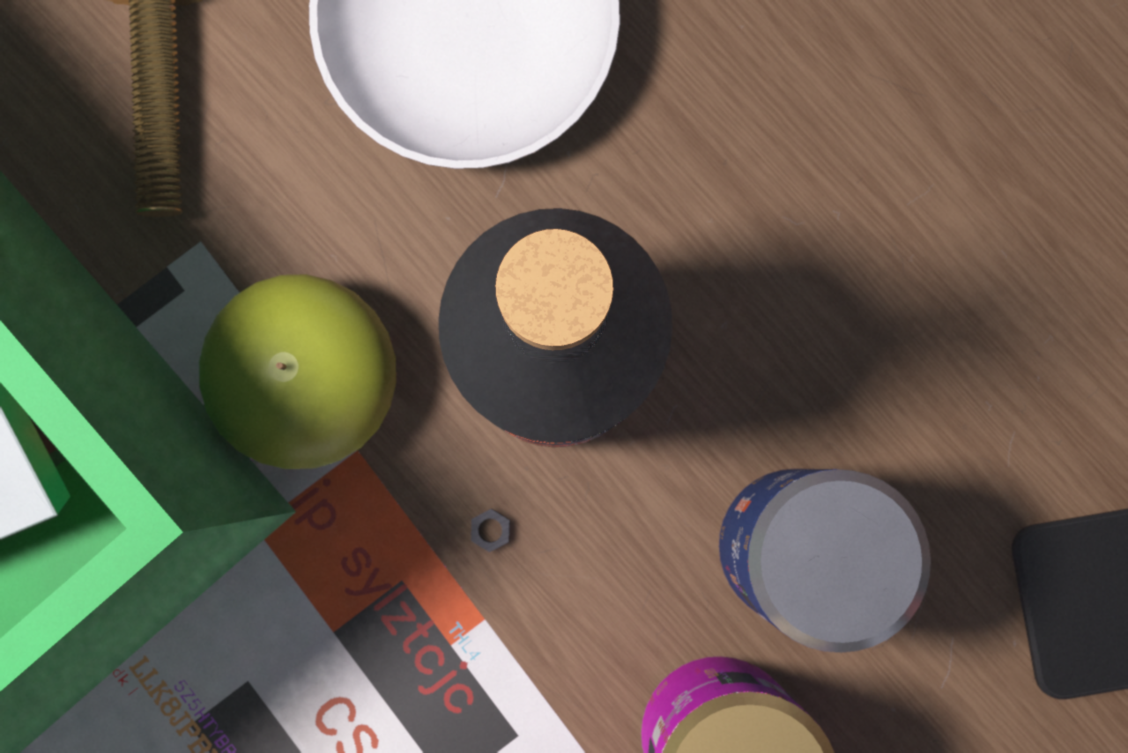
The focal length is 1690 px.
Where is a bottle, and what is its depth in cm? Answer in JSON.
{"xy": [555, 325], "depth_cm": 43.3}
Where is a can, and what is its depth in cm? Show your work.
Position in the image: (826, 556)
Edges: (822, 650), (826, 469)
Size in pixels = √((826 − 822)² + (650 − 469)²) = 181 px
True size ≈ 6.5 cm
Distance from the camera = focal length × true size / size in pixels = 1690 × 6.5 / 181 = 60.7 cm
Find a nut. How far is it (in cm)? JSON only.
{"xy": [480, 540], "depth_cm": 72.2}
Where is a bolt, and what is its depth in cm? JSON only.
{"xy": [155, 105], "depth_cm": 70.9}
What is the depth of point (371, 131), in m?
0.697
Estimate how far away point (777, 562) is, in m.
0.609
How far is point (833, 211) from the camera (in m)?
0.738
